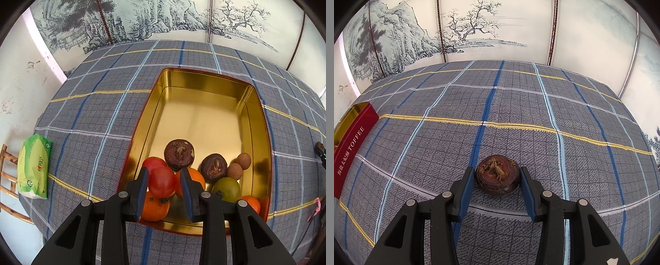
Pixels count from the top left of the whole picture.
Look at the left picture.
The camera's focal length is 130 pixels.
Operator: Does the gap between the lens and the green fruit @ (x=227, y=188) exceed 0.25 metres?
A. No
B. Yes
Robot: A. No
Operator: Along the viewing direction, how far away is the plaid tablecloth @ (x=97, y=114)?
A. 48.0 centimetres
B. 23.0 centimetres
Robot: B. 23.0 centimetres
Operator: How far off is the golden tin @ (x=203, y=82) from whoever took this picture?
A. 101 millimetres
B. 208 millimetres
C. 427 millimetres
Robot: B. 208 millimetres
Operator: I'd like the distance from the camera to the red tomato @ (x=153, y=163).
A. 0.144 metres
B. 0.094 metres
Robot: A. 0.144 metres
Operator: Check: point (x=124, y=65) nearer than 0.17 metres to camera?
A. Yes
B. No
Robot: B. No
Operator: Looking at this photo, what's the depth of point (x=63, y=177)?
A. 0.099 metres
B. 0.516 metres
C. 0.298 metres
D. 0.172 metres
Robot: D. 0.172 metres
